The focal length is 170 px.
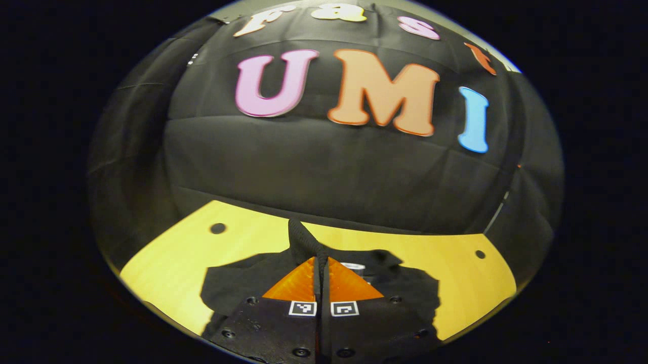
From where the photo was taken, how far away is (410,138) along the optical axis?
393 millimetres

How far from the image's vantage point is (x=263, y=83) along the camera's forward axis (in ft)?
1.290

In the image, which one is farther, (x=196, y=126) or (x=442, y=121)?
(x=196, y=126)

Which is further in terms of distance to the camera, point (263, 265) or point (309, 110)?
point (309, 110)

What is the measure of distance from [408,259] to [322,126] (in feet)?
1.510

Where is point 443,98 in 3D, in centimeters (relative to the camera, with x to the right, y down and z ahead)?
(37.9, -30.8, 33.1)

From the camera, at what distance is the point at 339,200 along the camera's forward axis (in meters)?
0.481

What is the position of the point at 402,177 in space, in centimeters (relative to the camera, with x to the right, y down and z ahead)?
(22.9, -2.1, 43.0)

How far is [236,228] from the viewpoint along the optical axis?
1.201 feet

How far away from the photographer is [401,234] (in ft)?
1.420

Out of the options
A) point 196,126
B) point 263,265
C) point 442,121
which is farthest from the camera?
point 196,126

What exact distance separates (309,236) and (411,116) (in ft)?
1.437

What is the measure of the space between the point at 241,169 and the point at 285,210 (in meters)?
0.212

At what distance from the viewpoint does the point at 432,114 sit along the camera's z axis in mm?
355

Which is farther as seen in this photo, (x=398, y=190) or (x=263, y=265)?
(x=398, y=190)

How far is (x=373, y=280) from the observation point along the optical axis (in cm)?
24.0

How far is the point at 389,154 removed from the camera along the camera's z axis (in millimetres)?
417

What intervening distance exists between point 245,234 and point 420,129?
0.575m

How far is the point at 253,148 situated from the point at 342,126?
277 mm

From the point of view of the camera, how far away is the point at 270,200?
1.642ft

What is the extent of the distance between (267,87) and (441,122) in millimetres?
555

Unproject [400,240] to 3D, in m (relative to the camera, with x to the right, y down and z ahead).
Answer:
(0.222, 0.188, 0.403)

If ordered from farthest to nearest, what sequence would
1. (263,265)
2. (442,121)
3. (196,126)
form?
(196,126) > (442,121) > (263,265)
